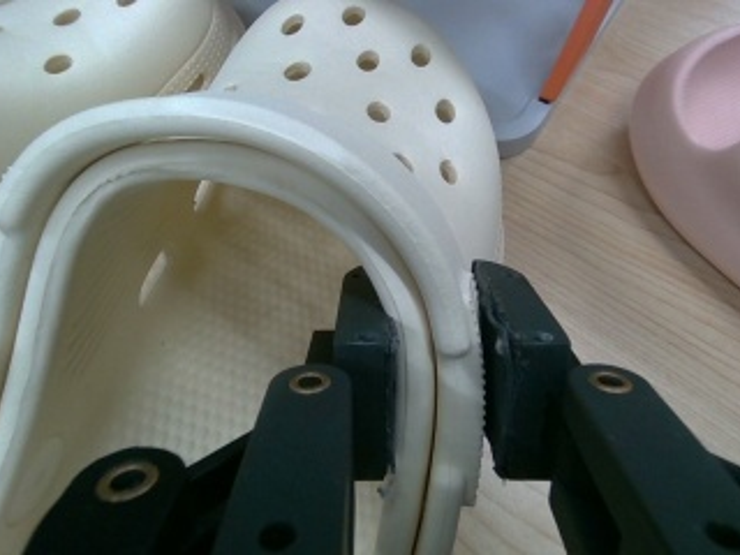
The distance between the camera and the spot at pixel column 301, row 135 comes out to 7 cm.
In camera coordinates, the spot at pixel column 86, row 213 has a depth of 9 cm.
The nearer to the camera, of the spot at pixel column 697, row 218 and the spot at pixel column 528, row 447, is the spot at pixel column 528, row 447.
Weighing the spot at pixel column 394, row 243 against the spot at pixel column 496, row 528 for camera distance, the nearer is the spot at pixel column 394, row 243.
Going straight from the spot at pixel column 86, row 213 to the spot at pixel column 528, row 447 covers 8 cm.
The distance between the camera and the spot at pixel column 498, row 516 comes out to 16 cm.
